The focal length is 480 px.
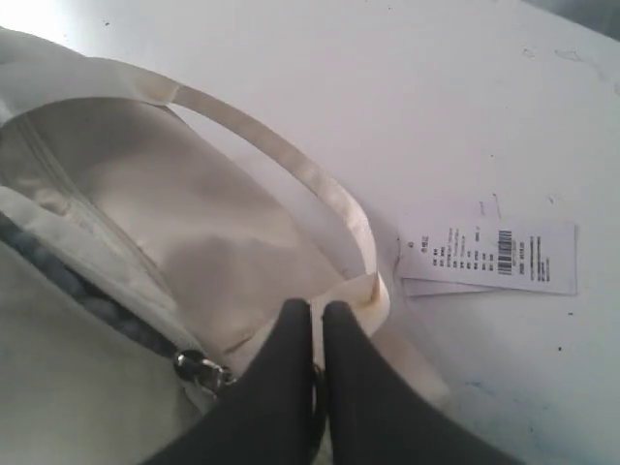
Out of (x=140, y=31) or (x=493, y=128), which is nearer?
(x=493, y=128)

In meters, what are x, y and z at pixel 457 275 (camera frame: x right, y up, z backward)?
(0.098, -0.043, -0.314)

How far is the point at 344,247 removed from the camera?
1.116 feet

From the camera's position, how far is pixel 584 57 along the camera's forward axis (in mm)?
353

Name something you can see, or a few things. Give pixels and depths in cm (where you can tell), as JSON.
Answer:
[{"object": "white paper label", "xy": [489, 256], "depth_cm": 31.4}, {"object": "zipper slider", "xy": [199, 370]}]

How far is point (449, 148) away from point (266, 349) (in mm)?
290

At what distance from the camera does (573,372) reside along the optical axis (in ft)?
0.91

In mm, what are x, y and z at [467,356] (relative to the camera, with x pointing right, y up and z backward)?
(97, -90, -295)

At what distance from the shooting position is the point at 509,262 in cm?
31.0

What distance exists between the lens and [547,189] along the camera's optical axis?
1.057 feet

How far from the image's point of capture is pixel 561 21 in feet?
1.21

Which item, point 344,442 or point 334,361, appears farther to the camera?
point 334,361

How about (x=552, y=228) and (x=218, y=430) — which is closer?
(x=218, y=430)

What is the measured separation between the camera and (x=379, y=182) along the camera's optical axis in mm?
353

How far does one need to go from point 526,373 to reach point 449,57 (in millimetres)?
238

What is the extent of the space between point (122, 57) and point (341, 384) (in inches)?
18.39

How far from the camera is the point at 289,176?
14.73 inches

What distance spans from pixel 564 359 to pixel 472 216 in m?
0.10
